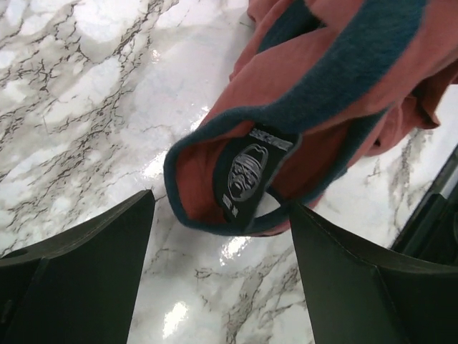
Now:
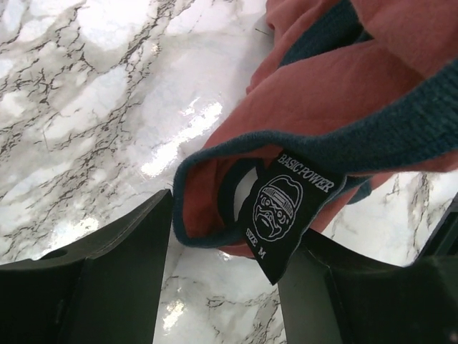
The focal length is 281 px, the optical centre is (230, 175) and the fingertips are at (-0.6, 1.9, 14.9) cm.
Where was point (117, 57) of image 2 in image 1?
[111, 49]
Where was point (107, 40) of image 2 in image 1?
[101, 33]
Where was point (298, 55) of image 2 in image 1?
[271, 42]
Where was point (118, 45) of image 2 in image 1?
[111, 38]
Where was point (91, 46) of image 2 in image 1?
[86, 39]
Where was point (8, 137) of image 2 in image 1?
[11, 121]
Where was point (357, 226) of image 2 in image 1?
[339, 205]
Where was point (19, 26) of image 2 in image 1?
[21, 21]
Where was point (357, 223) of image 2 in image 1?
[339, 202]
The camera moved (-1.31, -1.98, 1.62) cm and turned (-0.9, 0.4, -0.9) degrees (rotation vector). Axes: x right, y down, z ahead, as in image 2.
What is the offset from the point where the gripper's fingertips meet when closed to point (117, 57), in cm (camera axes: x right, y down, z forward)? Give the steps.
Same point in image 1: (111, 49)
Lens distortion: small
Without the rotation = (111, 49) rotated by (0.9, -0.4, 0.9) degrees = (110, 41)
Disparity in y = 41 - 57 = -16 px
Pixels from centre = 41 - 175 = -134 px
Depth = (focal length × move down - pixels from centre × move ahead) / disparity = (281 × (-1.98) - (-134) × 1.62) / (-16) = (-556.38 - (-217.08)) / (-16) = -339.3 / (-16) = 21.2 cm
Right of the camera = (x - centre x) × depth / focal length = (117 - 230) × 21.2 / 281 = -8.5 cm
Down from the camera = (y - centre y) × depth / focal length = (57 - 175) × 21.2 / 281 = -8.9 cm
Offset = (right, down, depth) - fingertips = (-8.5, -8.9, 21.2) - (-0.6, 1.9, 14.9) = (-7.9, -10.8, 6.3) cm
Would the fingertips close on that exact spot? no
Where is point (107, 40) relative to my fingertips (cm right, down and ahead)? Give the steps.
Same point in image 1: (101, 33)
Lens distortion: small
Without the rotation = (101, 33) rotated by (0.9, -0.4, 0.9) degrees = (100, 25)
Disparity in y = 25 - 40 = -15 px
Pixels from centre = 25 - 175 = -150 px
Depth = (focal length × move down - pixels from centre × move ahead) / disparity = (281 × (-1.98) - (-150) × 1.62) / (-15) = (-556.38 - (-243)) / (-15) = -313.38 / (-15) = 20.9 cm
Right of the camera ≈ -9.3 cm
Down from the camera ≈ -10.1 cm
Offset = (right, down, depth) - fingertips = (-9.3, -10.1, 20.9) - (-0.6, 1.9, 14.9) = (-8.7, -12.0, 6.0) cm
Would the fingertips close on that exact spot? no
